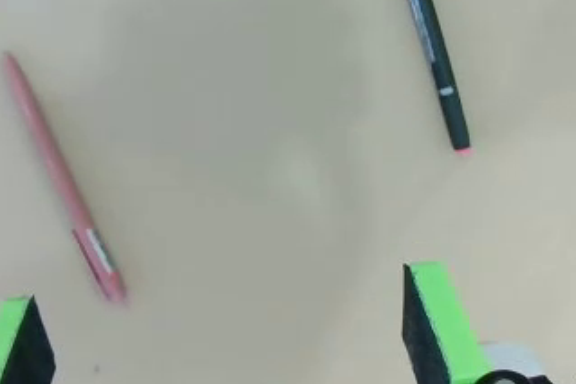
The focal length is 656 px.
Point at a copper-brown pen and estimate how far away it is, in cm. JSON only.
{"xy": [62, 182], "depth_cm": 32.4}
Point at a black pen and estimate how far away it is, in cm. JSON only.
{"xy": [425, 18], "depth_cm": 30.1}
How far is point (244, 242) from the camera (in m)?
0.335
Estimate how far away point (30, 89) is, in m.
0.317
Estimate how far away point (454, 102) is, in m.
0.309
